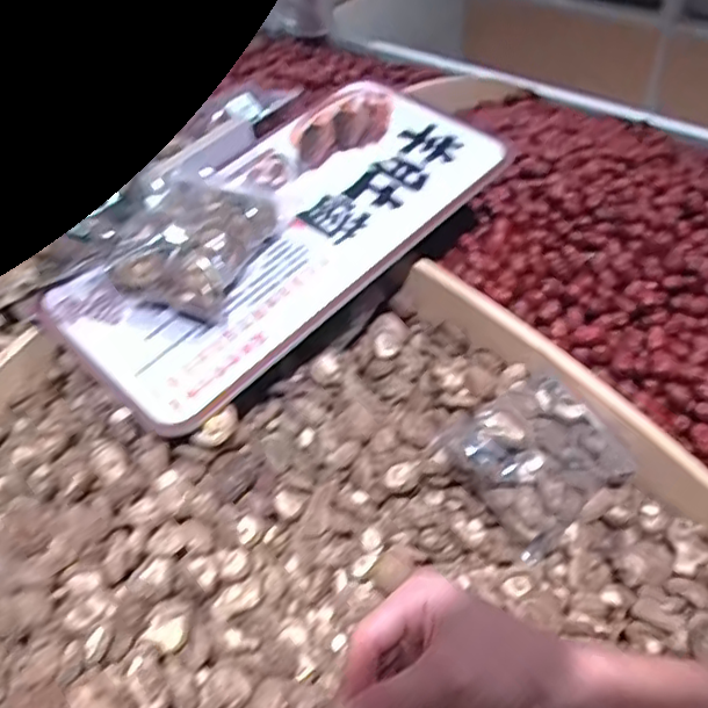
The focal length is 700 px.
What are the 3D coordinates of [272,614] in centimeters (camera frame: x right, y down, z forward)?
(-6.6, 21.2, 57.1)

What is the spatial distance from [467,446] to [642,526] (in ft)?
0.71

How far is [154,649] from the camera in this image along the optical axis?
54.2cm

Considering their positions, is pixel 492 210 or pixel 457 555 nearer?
pixel 457 555

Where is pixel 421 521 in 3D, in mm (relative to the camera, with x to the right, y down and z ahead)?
(60, 148, 622)

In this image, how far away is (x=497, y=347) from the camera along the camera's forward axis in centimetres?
73.2

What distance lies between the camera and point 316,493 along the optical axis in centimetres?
64.0

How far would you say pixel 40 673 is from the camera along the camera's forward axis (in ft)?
1.71

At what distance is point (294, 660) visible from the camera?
1.802 ft

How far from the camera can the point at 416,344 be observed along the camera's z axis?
0.76 meters

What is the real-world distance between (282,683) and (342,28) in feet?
5.05

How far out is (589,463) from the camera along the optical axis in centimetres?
65.4

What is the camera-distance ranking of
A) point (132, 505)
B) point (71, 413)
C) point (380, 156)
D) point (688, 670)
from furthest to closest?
point (380, 156)
point (71, 413)
point (132, 505)
point (688, 670)

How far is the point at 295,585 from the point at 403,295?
0.34 m

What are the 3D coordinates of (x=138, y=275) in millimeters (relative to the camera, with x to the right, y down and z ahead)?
(-195, -71, 636)

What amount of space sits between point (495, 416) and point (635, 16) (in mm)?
2139

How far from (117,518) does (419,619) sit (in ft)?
1.02

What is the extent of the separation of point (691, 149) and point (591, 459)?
0.84 meters

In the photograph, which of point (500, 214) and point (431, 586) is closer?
point (431, 586)

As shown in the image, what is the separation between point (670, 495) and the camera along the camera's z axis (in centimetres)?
69.4

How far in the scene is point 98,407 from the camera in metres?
0.69

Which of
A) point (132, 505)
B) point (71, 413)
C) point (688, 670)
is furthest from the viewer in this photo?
point (71, 413)
